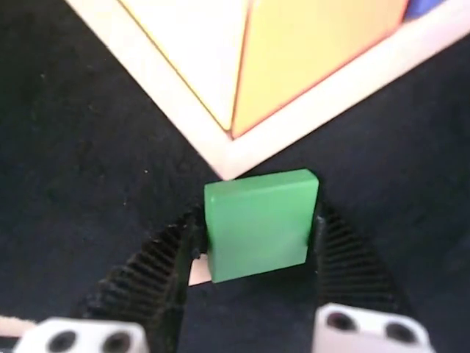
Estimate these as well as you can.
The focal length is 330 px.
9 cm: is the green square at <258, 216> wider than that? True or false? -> False.
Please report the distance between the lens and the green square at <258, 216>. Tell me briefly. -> The camera is 11.1 cm from the green square at <258, 216>.
